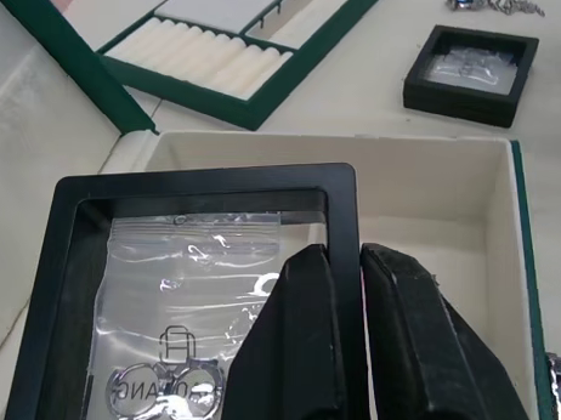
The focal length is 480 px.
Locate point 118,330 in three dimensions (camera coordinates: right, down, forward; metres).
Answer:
(-0.037, 0.028, 0.111)

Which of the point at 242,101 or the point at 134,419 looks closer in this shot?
the point at 134,419

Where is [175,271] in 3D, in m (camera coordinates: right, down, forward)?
(-0.025, 0.014, 0.114)

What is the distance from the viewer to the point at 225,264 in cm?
11.3

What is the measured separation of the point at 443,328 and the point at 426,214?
18.3cm

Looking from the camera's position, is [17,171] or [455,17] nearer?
[17,171]

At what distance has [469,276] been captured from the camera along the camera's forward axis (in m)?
0.223

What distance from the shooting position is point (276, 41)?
367mm

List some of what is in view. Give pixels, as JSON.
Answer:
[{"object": "loose chain", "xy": [496, 3]}]

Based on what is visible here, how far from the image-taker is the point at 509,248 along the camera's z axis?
179 mm

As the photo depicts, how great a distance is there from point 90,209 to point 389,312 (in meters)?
0.078

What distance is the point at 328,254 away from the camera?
0.324ft

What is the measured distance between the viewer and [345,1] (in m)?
0.364

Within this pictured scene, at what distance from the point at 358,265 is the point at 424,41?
0.309 m

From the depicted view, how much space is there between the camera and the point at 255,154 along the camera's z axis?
0.810 feet

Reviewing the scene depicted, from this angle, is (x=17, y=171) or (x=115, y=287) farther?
(x=17, y=171)

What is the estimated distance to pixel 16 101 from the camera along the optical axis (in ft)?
0.696

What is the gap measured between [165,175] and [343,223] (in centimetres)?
4.5
